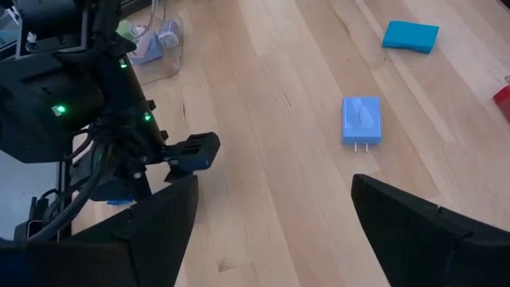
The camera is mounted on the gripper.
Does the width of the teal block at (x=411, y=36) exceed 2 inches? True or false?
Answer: False.
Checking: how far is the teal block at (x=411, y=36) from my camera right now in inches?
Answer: 13.8 inches.
